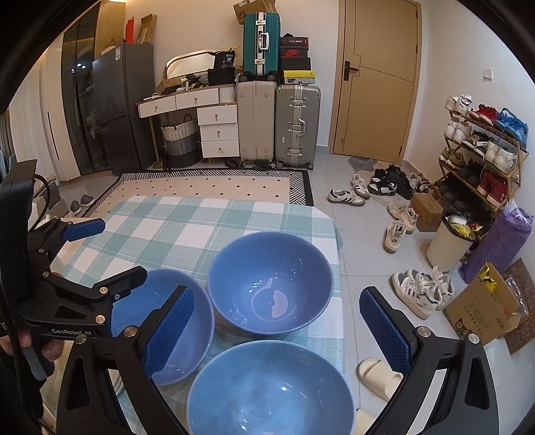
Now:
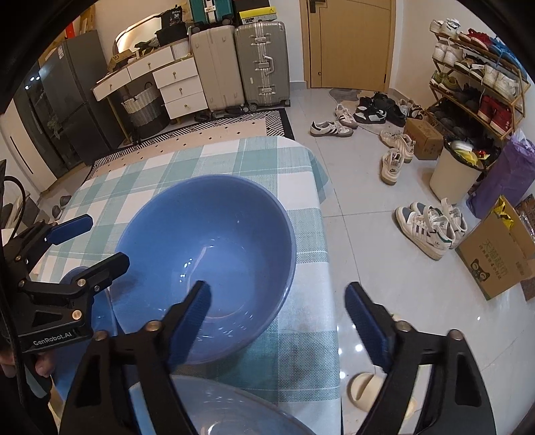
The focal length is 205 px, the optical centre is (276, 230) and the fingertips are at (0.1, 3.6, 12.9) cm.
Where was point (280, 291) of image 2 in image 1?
[318, 310]
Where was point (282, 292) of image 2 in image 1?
[319, 310]
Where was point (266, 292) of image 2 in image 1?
[305, 310]
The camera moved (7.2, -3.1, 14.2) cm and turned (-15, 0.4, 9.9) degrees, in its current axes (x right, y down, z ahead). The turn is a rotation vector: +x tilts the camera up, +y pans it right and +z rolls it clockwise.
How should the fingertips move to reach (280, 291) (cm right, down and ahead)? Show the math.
Same point in image 1: (318, 310)
Lens distortion: too large to triangulate
Depth ≈ 14.9 cm
Right of the camera ≈ 0.2 cm
Down from the camera ≈ 4.6 cm
Offset = (right, down, depth) − fingertips = (0.2, 4.6, 14.9) − (0.1, 3.6, 12.9) = (0.1, 1.0, 2.0) cm
Between the fingers? no
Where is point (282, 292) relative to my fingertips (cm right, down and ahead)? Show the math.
Same point in image 1: (319, 310)
Lens distortion: too large to triangulate
Depth ≈ 14.2 cm
Right of the camera = (x − centre x) × depth ÷ focal length = (282 − 276) × 14.2 ÷ 205 = 0.4 cm
Down from the camera = (y − centre y) × depth ÷ focal length = (292 − 230) × 14.2 ÷ 205 = 4.3 cm
Offset = (right, down, depth) − fingertips = (0.4, 4.3, 14.2) − (0.1, 3.6, 12.9) = (0.3, 0.7, 1.3) cm
Between the fingers? maybe
